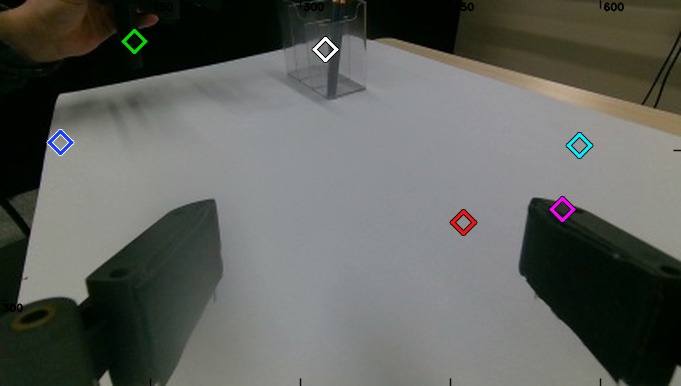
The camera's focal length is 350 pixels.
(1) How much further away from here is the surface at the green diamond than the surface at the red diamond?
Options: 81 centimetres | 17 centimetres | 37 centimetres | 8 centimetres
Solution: 17 centimetres
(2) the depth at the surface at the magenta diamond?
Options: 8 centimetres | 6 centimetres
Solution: 8 centimetres
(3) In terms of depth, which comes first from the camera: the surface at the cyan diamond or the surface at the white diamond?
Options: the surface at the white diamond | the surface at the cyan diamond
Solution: the surface at the cyan diamond
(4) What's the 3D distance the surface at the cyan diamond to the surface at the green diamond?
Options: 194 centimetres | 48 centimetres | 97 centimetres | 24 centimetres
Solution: 48 centimetres
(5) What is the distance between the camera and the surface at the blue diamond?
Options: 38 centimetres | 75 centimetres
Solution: 38 centimetres
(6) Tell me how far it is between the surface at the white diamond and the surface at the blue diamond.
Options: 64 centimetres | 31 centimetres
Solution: 31 centimetres
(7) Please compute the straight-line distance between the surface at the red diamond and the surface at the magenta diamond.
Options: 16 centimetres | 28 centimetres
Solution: 16 centimetres
